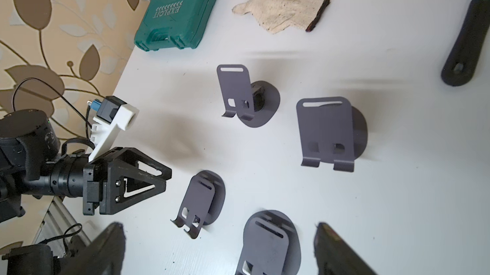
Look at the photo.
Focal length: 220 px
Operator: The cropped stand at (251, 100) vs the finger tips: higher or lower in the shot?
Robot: Higher.
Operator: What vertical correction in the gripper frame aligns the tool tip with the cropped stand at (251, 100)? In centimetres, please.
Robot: Down 5.0 cm.
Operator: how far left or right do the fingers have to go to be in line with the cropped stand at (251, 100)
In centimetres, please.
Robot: Right 4.9 cm.
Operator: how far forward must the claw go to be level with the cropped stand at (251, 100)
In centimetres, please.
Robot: About 25.1 cm.
